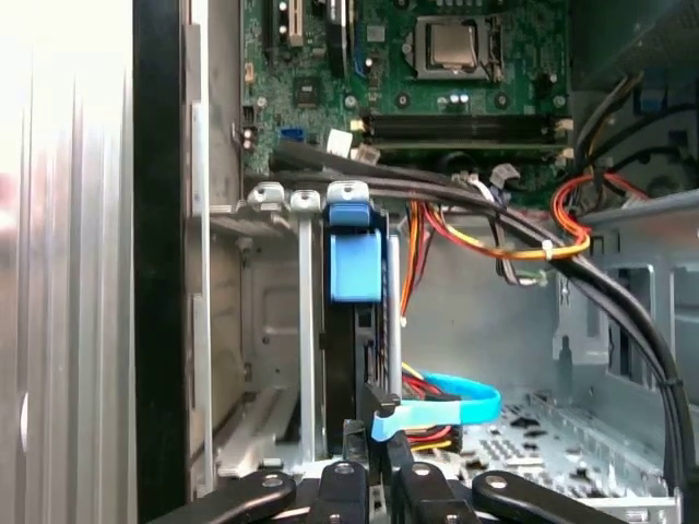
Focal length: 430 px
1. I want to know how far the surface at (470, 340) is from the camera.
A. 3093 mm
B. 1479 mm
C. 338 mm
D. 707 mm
C.
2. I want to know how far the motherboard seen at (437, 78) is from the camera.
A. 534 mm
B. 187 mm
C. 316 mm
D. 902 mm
C.
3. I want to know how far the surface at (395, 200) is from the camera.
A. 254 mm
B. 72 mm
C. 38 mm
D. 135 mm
A.
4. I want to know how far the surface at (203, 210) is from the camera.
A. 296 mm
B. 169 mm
B.
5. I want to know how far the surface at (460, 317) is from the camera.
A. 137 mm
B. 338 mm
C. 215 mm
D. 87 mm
B.
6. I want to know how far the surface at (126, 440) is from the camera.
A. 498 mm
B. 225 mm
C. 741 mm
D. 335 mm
D.
